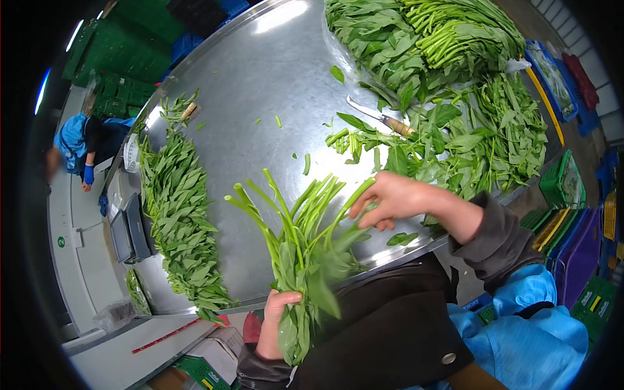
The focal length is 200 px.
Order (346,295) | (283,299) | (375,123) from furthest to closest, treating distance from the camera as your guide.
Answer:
1. (375,123)
2. (346,295)
3. (283,299)

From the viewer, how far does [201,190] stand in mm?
577

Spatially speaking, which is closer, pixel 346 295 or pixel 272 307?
pixel 272 307

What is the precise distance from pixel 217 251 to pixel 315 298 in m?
0.44

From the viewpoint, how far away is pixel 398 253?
0.46 meters

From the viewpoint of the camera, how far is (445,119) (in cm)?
42.5

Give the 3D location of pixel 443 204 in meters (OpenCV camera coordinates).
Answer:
(0.147, 0.009, 0.229)

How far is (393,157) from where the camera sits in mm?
442

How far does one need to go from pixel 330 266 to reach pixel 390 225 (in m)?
0.11

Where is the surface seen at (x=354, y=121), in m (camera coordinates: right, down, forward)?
(0.065, -0.189, 0.474)

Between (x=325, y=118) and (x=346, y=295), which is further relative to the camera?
(x=325, y=118)

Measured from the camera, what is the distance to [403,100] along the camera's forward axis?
0.39 meters

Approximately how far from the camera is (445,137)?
1.407ft

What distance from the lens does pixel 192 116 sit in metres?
0.60

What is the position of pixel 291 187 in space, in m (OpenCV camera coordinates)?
(-0.095, -0.024, 0.512)

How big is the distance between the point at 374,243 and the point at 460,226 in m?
0.27

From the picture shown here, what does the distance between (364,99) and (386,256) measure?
0.41 meters

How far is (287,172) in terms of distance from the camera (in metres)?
0.51

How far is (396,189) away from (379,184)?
2.8 cm

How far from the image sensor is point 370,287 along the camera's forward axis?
1.239 feet

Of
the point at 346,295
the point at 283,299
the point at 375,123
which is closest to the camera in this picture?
the point at 283,299

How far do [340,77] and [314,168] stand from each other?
0.27 meters
